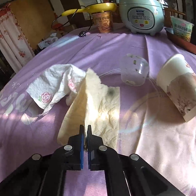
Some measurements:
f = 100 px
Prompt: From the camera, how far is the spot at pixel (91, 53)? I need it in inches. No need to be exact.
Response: 11

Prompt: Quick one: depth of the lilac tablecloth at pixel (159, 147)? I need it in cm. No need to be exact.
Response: 10

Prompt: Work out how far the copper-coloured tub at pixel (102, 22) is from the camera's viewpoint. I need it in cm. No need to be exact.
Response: 39

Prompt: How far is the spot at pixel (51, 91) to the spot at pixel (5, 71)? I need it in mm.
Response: 3741

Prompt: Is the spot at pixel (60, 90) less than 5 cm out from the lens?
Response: No.

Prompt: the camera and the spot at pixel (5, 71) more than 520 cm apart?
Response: No.

